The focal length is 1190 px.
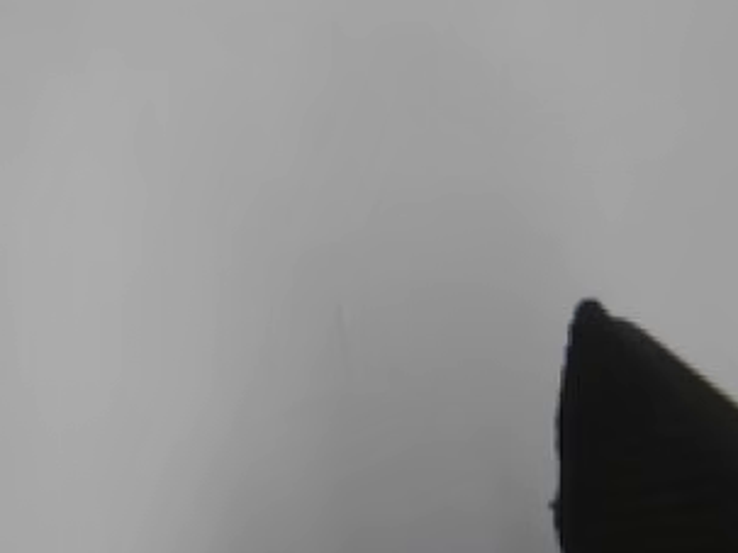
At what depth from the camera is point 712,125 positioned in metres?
0.414

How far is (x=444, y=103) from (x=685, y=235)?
9.0 cm

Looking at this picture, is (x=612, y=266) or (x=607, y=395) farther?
(x=612, y=266)

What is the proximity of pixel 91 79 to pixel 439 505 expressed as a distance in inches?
7.57

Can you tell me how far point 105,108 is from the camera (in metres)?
0.414

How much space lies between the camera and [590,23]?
43.4 centimetres

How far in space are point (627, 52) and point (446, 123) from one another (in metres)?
0.071

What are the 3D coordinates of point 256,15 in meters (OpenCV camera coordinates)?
(-0.041, -0.096, 0.434)

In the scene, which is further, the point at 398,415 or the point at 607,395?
the point at 398,415

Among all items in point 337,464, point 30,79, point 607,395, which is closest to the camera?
point 607,395

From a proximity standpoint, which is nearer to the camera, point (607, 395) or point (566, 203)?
point (607, 395)

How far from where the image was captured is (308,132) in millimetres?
410

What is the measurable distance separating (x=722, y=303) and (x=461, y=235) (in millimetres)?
81

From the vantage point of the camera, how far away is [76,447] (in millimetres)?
358

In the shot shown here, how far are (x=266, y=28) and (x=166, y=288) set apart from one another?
111mm

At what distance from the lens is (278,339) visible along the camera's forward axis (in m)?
0.375

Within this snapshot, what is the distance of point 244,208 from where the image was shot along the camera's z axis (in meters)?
0.396

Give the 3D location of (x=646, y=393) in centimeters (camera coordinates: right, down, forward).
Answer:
(2.3, 0.9, 10.4)

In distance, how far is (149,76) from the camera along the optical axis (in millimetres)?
421

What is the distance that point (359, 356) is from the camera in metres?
0.372

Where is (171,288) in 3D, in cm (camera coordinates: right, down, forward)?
(-6.3, 0.4, 38.2)

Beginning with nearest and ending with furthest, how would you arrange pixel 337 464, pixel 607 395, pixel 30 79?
pixel 607 395 → pixel 337 464 → pixel 30 79

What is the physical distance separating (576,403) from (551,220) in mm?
283
